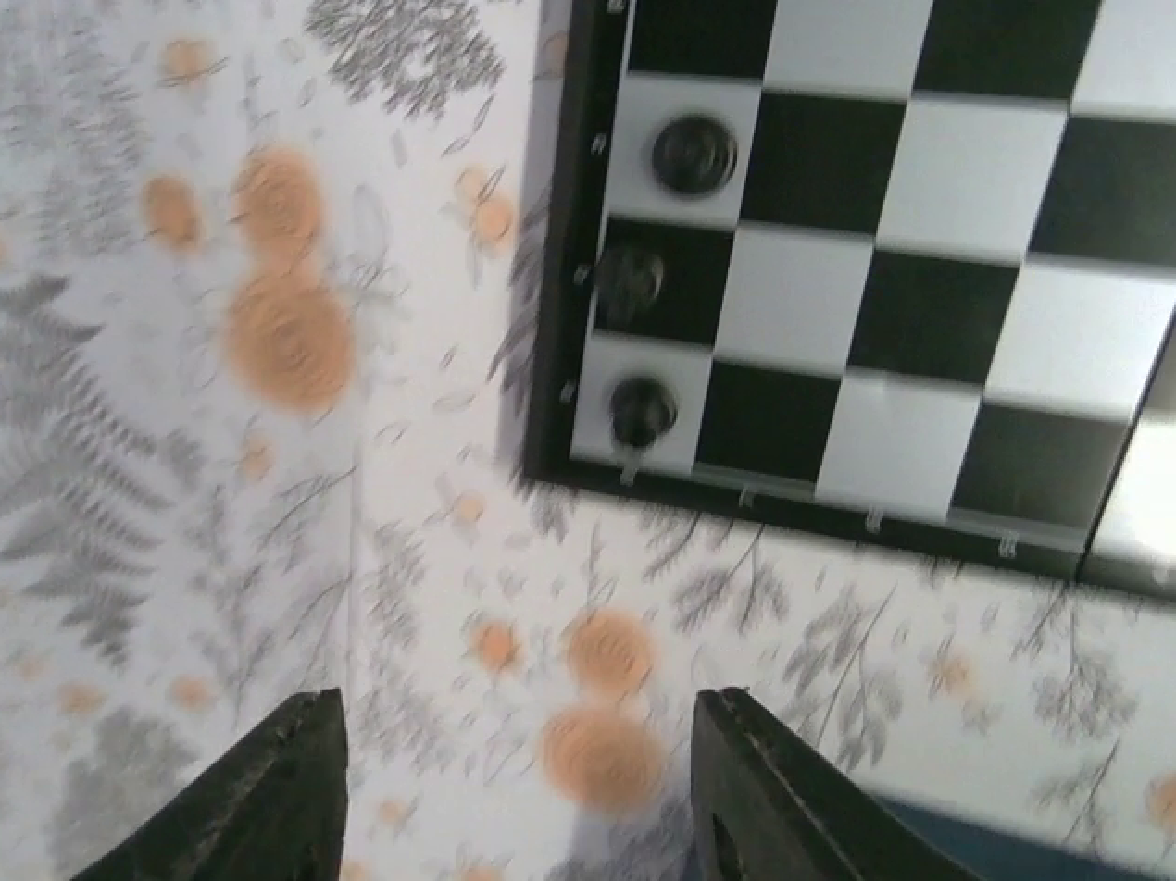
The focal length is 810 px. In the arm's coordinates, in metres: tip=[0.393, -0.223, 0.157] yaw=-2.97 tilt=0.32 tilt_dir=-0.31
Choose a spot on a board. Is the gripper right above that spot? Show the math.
Board: pixel (910, 337)
Going straight down, the gripper lands at: (652, 440)
Error right in the picture ≈ 0.060 m
Error up in the picture ≈ 0.028 m
Picture right, in the arm's axes = (cos(yaw), sin(yaw)) = (cos(-2.97), sin(-2.97)) = (-0.985, -0.171)
Picture up, in the arm's axes = (-sin(yaw), cos(yaw)) = (0.171, -0.985)
Move = error right × picture right + error up × picture up = 0.060 × (-0.985, -0.171) + 0.028 × (0.171, -0.985) = (-0.054, -0.038) m
Goal = tip + move = (0.393, -0.223) + (-0.054, -0.038) = (0.339, -0.261) m
Length of the move = √((-0.054)² + (-0.038)²) = 0.066 m
Lined up (within 0.02 m)? 0.066 ≥ 0.02, so no
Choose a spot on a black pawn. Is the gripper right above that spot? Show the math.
Black pawn: pixel (697, 147)
Going straight down, the gripper lands at: (652, 440)
Error right in the picture ≈ 0.009 m
Error up in the picture ≈ 0.073 m
Picture right, in the arm's axes = (cos(yaw), sin(yaw)) = (cos(-2.97), sin(-2.97)) = (-0.985, -0.171)
Picture up, in the arm's axes = (-sin(yaw), cos(yaw)) = (0.171, -0.985)
Move = error right × picture right + error up × picture up = 0.009 × (-0.985, -0.171) + 0.073 × (0.171, -0.985) = (0.004, -0.073) m
Goal = tip + move = (0.393, -0.223) + (0.004, -0.073) = (0.397, -0.296) m
Length of the move = √(0.004² + (-0.073)²) = 0.073 m
Lined up (within 0.02 m)? 0.073 ≥ 0.02, so no
